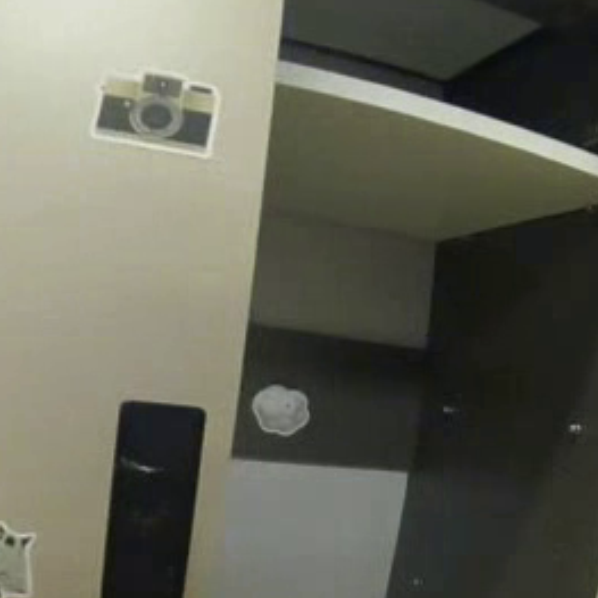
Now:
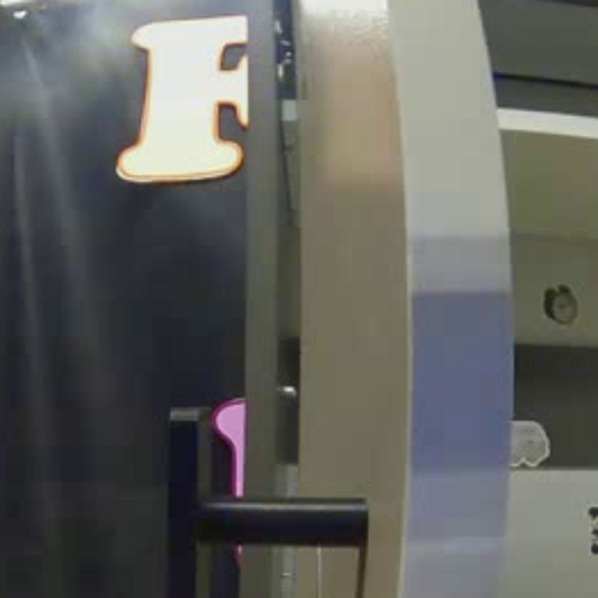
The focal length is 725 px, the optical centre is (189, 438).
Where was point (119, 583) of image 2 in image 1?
out of view
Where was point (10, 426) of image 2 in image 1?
out of view
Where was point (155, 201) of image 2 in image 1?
out of view
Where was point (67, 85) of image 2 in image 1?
out of view
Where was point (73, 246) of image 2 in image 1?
out of view
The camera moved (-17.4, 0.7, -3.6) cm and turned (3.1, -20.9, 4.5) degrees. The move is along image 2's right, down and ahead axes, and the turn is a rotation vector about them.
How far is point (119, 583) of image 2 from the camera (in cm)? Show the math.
In image 1: out of view, so can't triangulate
Depth by eye: about 101.7 cm
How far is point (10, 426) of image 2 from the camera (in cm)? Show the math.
In image 1: out of view, so can't triangulate
Depth by eye: about 98.3 cm
